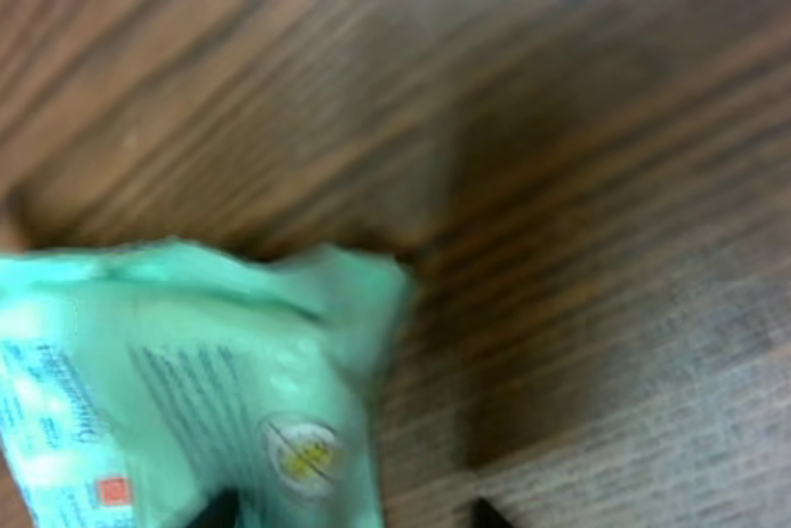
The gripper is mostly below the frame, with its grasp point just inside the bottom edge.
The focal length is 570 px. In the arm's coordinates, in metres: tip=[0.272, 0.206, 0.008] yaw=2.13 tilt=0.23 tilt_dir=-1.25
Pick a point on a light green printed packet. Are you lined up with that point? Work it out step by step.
Light green printed packet: at (179, 362)
Where the gripper would land: (369, 478)
Offset right in the picture ≈ -0.031 m
Offset up in the picture ≈ 0.023 m
Picture right, in the arm's axes = (cos(yaw), sin(yaw)) = (cos(2.13), sin(2.13)) = (-0.531, 0.848)
Picture up, in the arm's axes = (-sin(yaw), cos(yaw)) = (-0.848, -0.531)
Move = offset right × picture right + offset up × picture up = -0.031 × (-0.531, 0.848) + 0.023 × (-0.848, -0.531) = (-0.003, -0.039) m
Goal = tip + move = (0.272, 0.206) + (-0.003, -0.039) = (0.269, 0.167) m
Length of the move = √((-0.003)² + (-0.039)²) = 0.039 m
Lined up (within 0.02 m)? 0.039 ≥ 0.02, so no
